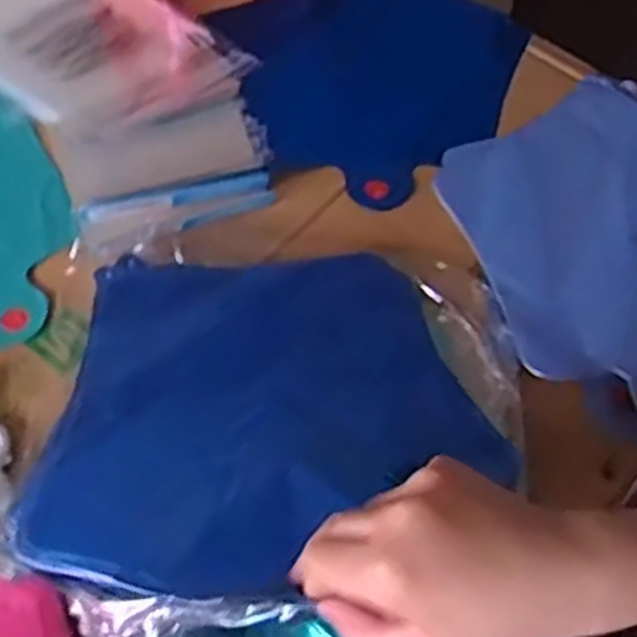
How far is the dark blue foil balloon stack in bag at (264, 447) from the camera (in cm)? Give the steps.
Edges: (28, 478), (519, 475)
Actual span ≈ 25.7 cm
Apparent span = sqrt((519 - 28)^2 + (478 - 475)^2) = 491 px
Focal length ≈ 900 px
Depth = focal length * actual span / apparent span = 900 * 25.7 / 491 = 47.1 cm
